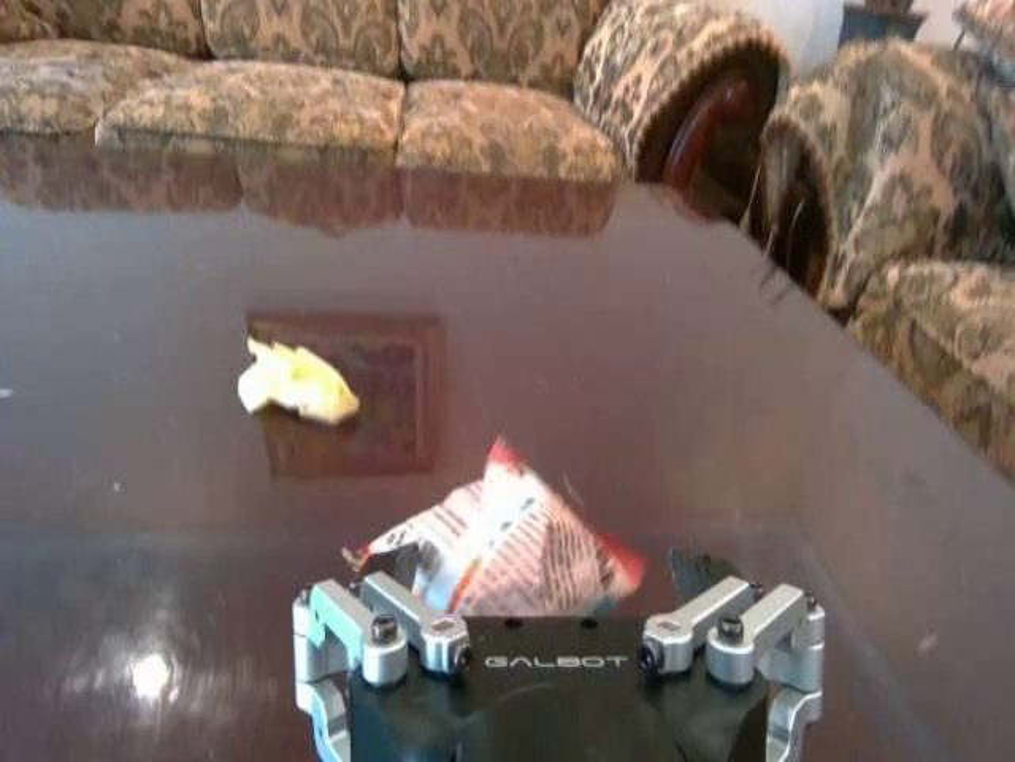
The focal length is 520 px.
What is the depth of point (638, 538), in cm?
30.2
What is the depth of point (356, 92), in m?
1.28
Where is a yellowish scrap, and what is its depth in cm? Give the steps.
Pixel: (297, 384)
Edge pixels: (241, 373), (356, 395)
Apparent span = sqrt((356 - 241)^2 + (395 - 373)^2) = 117 px
True span: about 8.1 cm
Depth = focal length * true span / apparent span = 520 * 8.1 / 117 = 36.0 cm
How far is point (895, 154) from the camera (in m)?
0.92
